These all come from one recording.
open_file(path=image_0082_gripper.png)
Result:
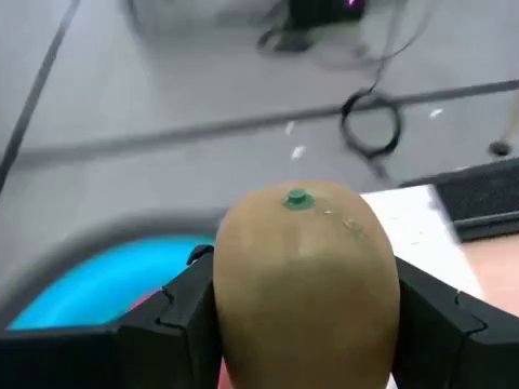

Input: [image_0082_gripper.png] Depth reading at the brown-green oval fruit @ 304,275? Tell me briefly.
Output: I'd say 71 millimeters.
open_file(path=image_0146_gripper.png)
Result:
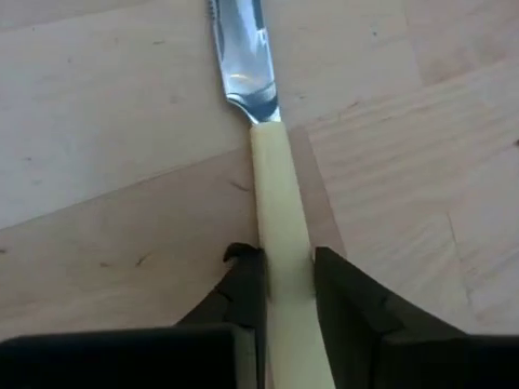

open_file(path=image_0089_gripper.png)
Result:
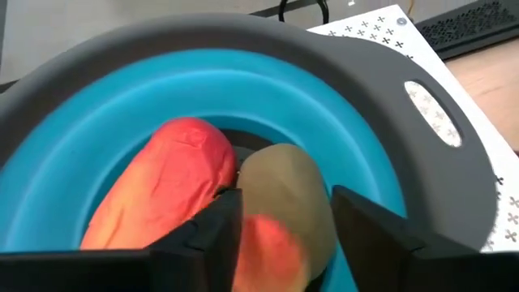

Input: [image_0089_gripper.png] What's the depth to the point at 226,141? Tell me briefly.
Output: Close to 153 millimeters.
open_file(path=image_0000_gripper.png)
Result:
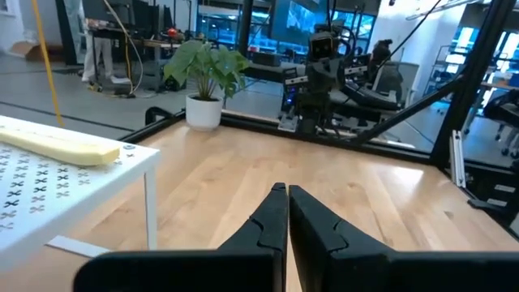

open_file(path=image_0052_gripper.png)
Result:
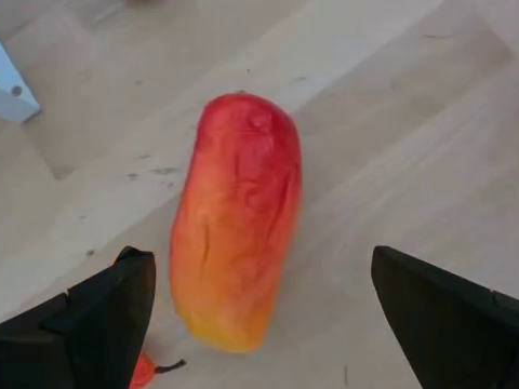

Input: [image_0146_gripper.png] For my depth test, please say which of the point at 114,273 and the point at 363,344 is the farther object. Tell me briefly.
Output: The point at 114,273, by depth.
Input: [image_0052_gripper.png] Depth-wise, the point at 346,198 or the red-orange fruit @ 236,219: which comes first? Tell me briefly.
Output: The red-orange fruit @ 236,219 is closest.
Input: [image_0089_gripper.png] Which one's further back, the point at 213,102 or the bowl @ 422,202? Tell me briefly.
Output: My answer is the point at 213,102.
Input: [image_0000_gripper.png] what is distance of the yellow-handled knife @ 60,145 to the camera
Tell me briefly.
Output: Maybe 197 millimeters.
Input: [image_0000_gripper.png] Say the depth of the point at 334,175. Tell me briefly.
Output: 563 millimeters or so.
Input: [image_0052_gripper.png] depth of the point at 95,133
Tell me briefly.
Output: It's about 197 millimeters away.
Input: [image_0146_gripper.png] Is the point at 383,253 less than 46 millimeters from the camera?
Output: no
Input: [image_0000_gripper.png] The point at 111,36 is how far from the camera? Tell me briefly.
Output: It's roughly 4127 millimeters from the lens.
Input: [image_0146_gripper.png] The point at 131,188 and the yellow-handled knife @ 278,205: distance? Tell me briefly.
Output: That's roughly 37 millimeters.
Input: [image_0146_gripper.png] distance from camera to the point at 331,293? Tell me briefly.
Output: Approximately 83 millimeters.
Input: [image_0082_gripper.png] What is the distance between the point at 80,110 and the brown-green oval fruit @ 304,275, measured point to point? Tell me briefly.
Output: Around 2202 millimeters.
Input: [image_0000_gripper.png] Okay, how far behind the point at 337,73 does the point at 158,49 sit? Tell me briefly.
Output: 4107 millimeters.
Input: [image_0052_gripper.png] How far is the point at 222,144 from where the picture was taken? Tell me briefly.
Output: Its depth is about 147 millimeters.
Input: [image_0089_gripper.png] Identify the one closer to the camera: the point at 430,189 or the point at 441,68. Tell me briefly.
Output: The point at 430,189, I think.
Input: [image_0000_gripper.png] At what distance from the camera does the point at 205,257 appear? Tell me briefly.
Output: Its depth is about 36 millimeters.
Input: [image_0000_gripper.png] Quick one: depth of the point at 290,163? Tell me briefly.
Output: 589 millimeters from the camera.
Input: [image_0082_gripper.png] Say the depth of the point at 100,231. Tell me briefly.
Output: I'd estimate 207 millimeters.
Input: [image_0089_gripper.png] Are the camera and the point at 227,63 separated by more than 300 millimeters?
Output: no
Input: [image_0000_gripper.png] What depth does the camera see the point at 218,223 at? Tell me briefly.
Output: It's 364 millimeters away.
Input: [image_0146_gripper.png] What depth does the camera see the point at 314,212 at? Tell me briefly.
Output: Looks like 95 millimeters.
